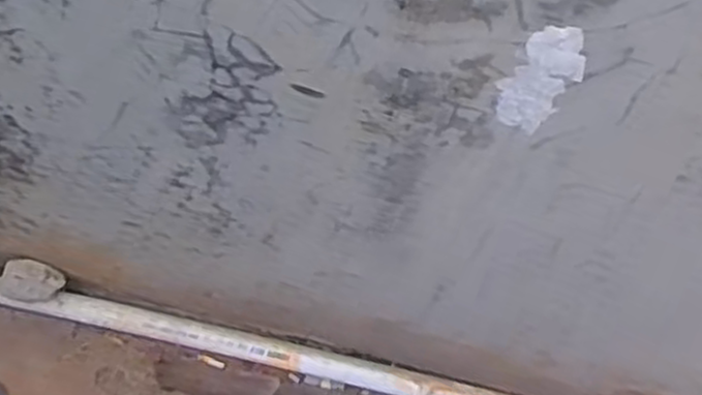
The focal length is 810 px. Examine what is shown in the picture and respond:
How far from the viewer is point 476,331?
47.67 inches

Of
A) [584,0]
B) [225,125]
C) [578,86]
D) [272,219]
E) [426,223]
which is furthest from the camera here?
[272,219]

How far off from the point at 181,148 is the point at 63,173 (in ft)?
0.721

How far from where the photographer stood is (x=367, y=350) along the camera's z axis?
1447mm

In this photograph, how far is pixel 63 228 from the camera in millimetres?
1176

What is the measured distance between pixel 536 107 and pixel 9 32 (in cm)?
46.7

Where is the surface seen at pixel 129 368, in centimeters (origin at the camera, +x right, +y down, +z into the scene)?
(-40.0, 30.5, 145.0)

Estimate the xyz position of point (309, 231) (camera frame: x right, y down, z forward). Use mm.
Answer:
(-52, 40, 989)

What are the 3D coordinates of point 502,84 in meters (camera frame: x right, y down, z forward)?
(0.117, -0.089, 0.639)

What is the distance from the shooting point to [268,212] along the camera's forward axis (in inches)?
38.53

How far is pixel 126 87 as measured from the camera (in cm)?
76.6

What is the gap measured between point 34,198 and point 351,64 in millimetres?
623

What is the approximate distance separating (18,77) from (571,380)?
942 mm

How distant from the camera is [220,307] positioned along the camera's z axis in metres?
1.382

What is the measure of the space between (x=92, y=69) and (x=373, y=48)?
0.289 metres

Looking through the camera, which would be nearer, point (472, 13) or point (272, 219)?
point (472, 13)

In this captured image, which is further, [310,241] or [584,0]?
[310,241]

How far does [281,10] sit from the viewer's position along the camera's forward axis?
0.601 m

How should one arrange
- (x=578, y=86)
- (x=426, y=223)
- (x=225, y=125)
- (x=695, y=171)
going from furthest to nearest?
(x=426, y=223) → (x=225, y=125) → (x=695, y=171) → (x=578, y=86)

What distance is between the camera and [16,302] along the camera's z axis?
1403 mm

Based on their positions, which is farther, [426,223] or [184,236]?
[184,236]

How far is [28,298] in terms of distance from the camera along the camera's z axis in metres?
1.387

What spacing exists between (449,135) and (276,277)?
52.6cm
